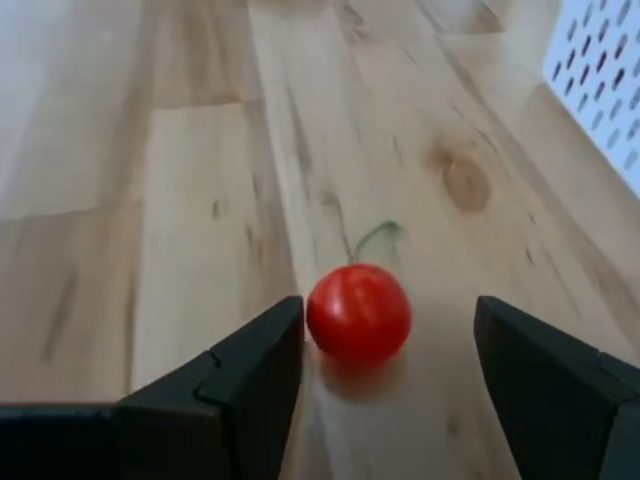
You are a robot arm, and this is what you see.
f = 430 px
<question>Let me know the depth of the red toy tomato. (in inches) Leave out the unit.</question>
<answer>3.8</answer>
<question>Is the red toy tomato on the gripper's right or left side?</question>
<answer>left</answer>
